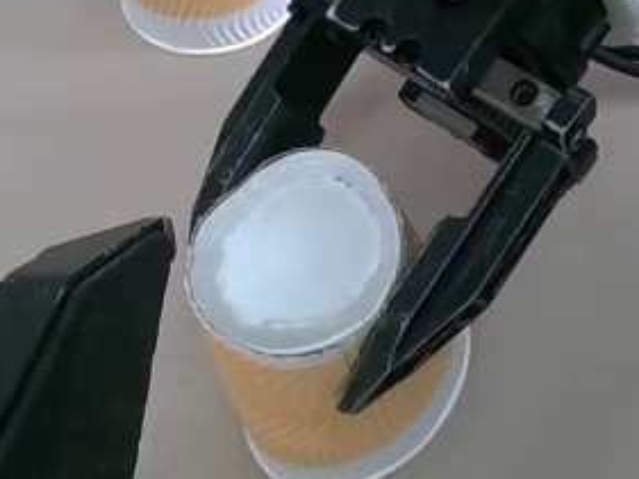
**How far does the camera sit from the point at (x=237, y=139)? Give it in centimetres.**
22.7 cm

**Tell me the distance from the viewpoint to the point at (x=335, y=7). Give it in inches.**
8.1 in

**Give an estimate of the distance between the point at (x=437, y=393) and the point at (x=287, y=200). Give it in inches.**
3.6 in

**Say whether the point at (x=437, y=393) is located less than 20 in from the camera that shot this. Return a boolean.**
true

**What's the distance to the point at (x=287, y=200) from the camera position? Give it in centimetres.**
21.2 cm

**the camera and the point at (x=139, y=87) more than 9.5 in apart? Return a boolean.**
true

